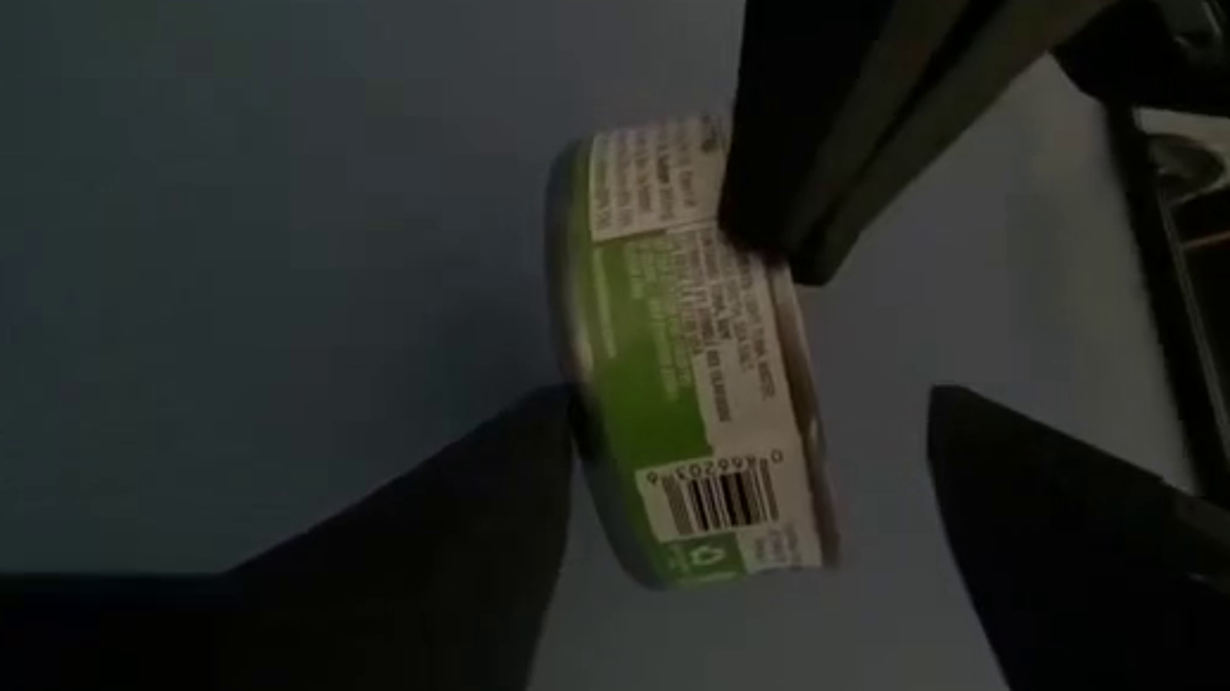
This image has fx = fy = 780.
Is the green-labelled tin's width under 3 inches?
Yes
